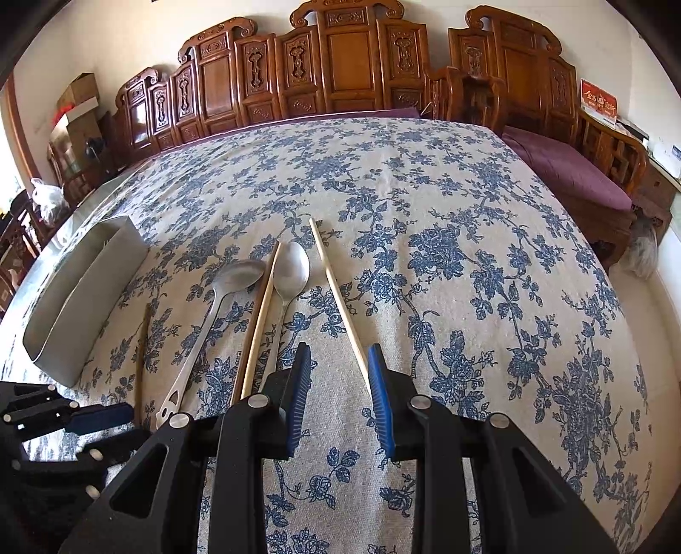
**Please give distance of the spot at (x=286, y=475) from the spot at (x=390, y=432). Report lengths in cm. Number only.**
8.2

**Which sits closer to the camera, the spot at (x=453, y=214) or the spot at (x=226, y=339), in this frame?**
spot at (x=226, y=339)

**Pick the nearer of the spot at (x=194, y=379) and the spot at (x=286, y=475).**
spot at (x=286, y=475)

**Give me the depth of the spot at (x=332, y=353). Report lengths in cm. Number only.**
15.8

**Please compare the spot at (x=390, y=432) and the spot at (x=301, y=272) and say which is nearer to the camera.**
spot at (x=390, y=432)

